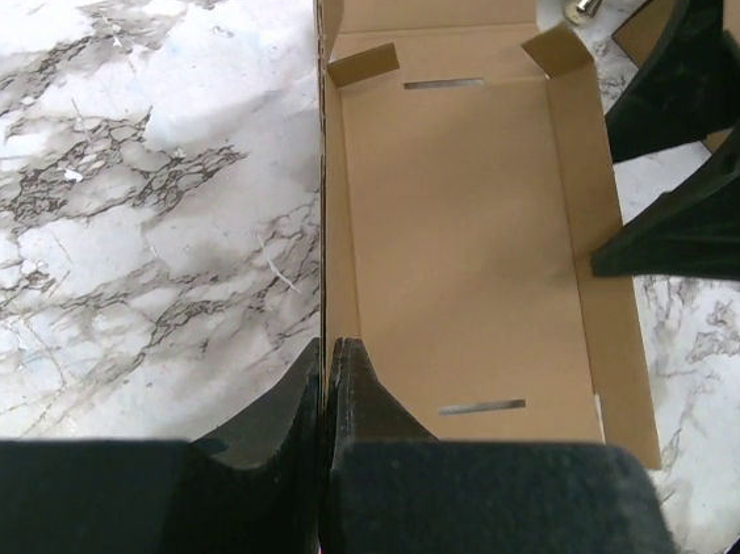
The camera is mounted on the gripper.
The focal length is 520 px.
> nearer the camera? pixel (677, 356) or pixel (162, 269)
pixel (162, 269)
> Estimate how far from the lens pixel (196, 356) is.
~263mm
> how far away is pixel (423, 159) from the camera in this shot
~314mm
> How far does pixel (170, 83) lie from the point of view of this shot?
~297mm
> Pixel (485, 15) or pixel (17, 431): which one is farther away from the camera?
pixel (485, 15)
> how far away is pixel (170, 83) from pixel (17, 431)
~200mm
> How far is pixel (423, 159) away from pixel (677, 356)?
~239mm
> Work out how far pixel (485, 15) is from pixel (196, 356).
~268mm
